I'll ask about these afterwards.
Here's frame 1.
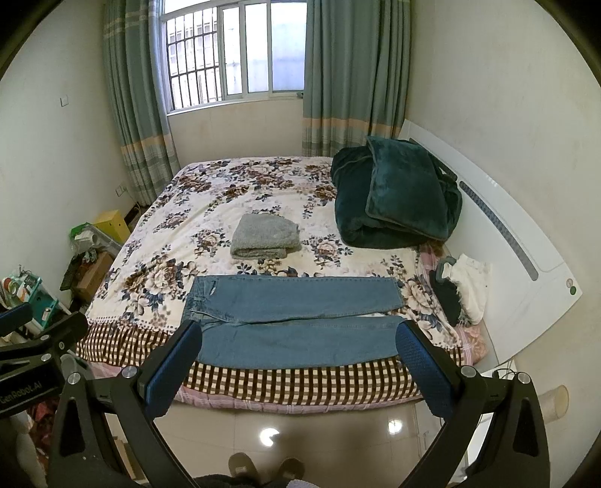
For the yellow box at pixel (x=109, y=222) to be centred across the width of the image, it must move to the right.
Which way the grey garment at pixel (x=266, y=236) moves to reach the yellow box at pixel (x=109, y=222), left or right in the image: left.
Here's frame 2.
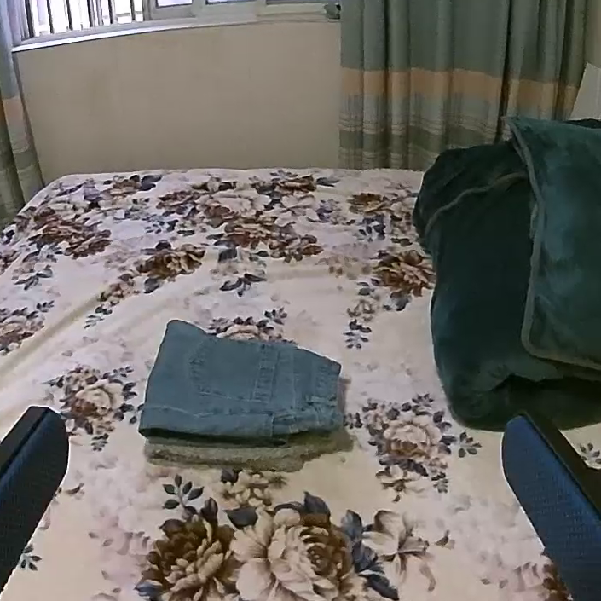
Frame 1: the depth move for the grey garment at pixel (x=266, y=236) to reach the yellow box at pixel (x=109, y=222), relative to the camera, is farther
